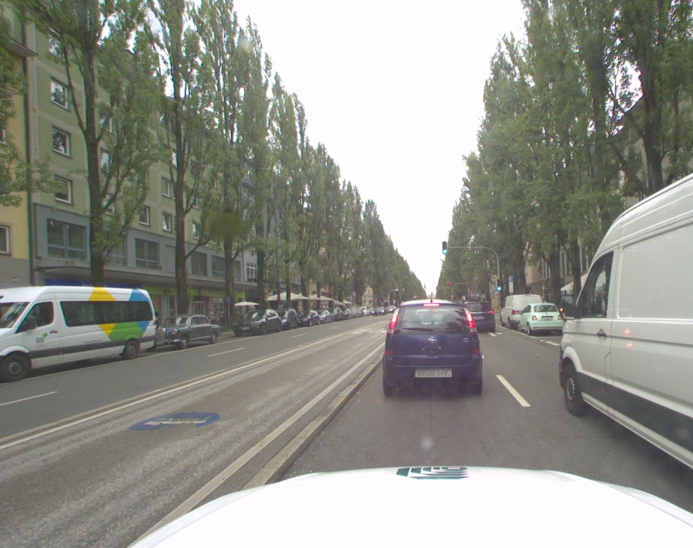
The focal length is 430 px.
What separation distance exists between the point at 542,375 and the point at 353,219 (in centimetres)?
7357

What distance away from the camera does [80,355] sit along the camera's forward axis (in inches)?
589

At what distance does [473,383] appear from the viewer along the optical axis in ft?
21.9

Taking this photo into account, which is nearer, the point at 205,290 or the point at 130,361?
the point at 130,361

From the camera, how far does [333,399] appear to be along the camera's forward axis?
671 centimetres

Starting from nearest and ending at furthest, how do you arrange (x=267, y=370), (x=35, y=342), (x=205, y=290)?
(x=267, y=370), (x=35, y=342), (x=205, y=290)

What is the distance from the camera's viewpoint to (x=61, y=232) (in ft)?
106

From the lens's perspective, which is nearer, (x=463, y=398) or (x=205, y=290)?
(x=463, y=398)

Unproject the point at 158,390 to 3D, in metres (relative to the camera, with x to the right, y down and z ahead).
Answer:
(-3.52, 2.27, 9.15)

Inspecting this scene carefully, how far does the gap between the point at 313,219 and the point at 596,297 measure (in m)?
54.8

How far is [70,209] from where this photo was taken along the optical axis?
3079 cm

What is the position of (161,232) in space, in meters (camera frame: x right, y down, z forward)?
(-14.54, -3.22, 39.56)

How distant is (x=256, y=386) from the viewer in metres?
8.02

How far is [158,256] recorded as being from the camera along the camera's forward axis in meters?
38.6

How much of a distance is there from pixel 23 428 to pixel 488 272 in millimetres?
60437

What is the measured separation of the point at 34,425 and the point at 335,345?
9470 mm

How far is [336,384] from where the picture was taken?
795cm

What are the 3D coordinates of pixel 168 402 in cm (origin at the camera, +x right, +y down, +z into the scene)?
(-262, 197, 718)

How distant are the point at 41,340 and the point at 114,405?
7.79 metres

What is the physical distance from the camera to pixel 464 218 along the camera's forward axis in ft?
196

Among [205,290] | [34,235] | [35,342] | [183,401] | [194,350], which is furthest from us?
[205,290]

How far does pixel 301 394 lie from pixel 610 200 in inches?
572

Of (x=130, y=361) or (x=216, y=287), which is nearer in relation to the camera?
(x=130, y=361)
